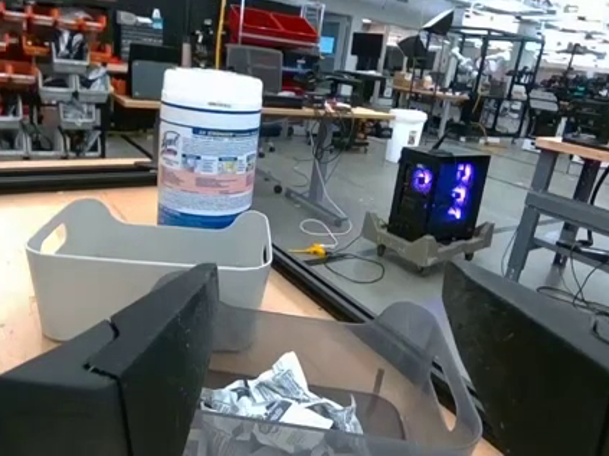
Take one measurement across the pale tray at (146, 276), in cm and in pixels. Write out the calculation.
True span: about 21.9 cm
Opposite edges: (31, 276), (271, 235)
Span in the image = sqrt((271 - 31)^2 + (276 - 235)^2) = 243 px
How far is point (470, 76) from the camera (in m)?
5.19
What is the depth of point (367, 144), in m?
5.48
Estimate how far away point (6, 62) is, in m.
2.13
